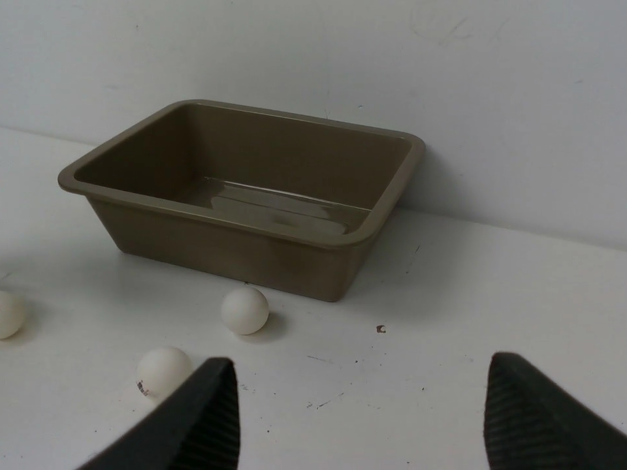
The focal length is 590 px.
What's the camera's distance to the point at (130, 254)? Answer in mm. Tell me briefly.
About 620mm.
Distance, the point at (414, 83) to the point at (68, 211)? Answer in mm. Tell me briefly.
About 413mm.
What's the range from the camera to the point at (493, 130)? Answer in mm. Tell me briefly.
Somewhere near 610mm.
Is the gap between the camera and the point at (339, 70) smaller than 300mm?
no
What's the camera depth reading for the point at (68, 211)? Answer in mm. Tell me briefly.
Depth: 694mm.
